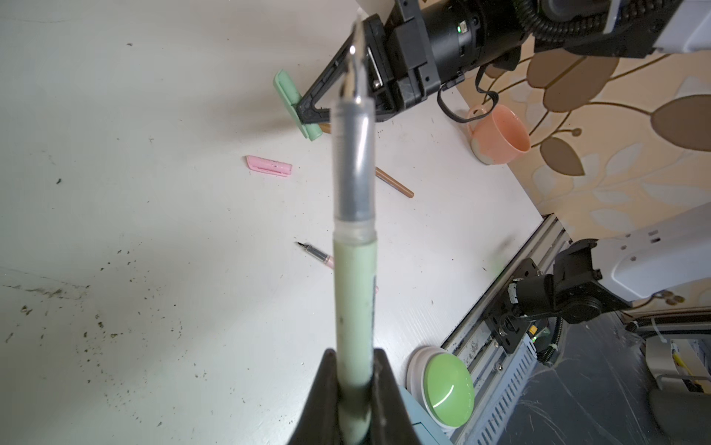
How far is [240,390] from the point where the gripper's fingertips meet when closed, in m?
0.208

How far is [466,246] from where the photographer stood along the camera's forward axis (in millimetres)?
447

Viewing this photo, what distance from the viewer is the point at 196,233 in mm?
270

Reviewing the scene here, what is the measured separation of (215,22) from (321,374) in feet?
1.637

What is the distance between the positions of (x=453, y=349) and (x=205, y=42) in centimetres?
55.1

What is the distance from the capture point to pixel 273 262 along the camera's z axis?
294 mm

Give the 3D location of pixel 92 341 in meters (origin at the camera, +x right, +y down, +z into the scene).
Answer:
(-0.222, 0.094, 0.208)

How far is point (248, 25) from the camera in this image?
411mm

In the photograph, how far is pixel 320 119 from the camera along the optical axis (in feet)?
0.684

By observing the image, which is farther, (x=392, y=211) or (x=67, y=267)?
(x=392, y=211)

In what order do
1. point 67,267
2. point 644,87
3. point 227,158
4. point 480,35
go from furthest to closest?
point 644,87
point 227,158
point 67,267
point 480,35

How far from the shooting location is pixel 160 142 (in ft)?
0.941

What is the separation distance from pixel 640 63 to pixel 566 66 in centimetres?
11.2

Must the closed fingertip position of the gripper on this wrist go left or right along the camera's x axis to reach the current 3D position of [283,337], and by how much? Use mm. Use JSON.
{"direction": "left", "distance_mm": 77}

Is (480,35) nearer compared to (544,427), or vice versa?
(480,35)

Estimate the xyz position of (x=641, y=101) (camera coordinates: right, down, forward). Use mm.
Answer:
(546, -215, 470)

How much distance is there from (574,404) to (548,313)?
0.577 ft

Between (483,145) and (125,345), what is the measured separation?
62.3cm

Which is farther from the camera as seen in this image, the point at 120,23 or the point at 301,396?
the point at 120,23

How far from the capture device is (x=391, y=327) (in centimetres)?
32.9

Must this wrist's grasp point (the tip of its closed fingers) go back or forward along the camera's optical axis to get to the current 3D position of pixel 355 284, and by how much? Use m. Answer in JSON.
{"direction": "back", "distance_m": 0.030}

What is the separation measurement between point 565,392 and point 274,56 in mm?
719

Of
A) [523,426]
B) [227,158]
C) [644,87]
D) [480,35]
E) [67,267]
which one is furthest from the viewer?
[644,87]

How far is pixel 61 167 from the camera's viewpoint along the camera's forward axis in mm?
240

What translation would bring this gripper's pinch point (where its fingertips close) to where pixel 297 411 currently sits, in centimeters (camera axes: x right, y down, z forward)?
(-5.8, 13.0, 15.9)

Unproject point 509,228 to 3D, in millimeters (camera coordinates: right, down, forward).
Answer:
(326, 14, 523)

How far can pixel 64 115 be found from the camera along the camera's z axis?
0.256 m
